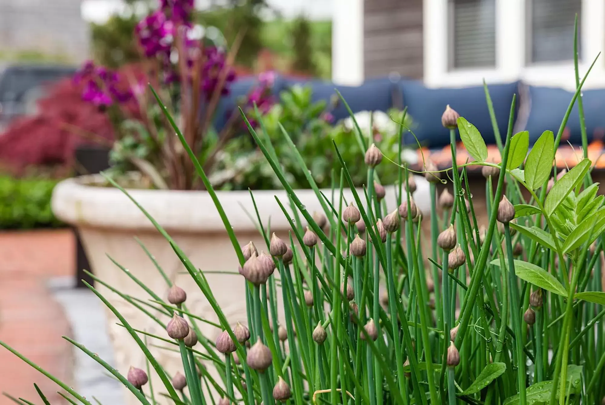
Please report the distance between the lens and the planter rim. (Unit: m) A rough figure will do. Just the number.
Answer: 1.3
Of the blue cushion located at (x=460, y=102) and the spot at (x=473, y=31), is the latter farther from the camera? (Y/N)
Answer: Y
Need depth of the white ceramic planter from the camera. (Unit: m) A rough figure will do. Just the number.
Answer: 1.4
